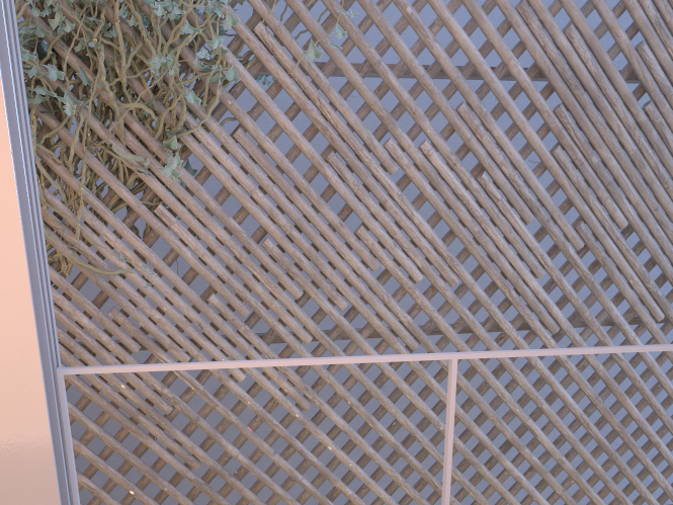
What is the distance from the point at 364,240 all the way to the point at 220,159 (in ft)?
1.66

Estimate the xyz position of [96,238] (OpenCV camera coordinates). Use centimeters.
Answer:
(-70, -4, 261)

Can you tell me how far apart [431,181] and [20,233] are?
1981 mm

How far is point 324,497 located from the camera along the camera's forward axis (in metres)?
2.84

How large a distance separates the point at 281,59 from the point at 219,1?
24 cm

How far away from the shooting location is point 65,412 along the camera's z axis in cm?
116

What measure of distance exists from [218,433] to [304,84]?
1.06 metres

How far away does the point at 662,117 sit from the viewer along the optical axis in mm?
3130

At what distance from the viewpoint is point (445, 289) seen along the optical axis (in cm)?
293

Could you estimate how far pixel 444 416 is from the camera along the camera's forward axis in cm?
430

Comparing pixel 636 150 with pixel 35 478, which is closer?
pixel 35 478

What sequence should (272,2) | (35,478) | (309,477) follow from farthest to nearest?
(309,477) → (272,2) → (35,478)

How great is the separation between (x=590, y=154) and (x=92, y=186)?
159cm

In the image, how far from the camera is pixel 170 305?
8.78 ft

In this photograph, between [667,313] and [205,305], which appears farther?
[667,313]

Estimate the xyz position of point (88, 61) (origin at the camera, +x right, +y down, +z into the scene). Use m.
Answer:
(-0.71, -0.50, 2.70)

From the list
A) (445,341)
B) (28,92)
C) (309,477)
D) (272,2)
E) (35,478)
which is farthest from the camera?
(309,477)

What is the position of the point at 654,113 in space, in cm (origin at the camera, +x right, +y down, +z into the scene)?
(103, -41, 312)

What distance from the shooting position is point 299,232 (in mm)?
2788

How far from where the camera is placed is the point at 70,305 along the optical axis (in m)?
2.59

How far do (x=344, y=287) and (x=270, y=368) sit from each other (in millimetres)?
348

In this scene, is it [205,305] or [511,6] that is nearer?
[205,305]

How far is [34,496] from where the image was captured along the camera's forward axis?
3.48 ft
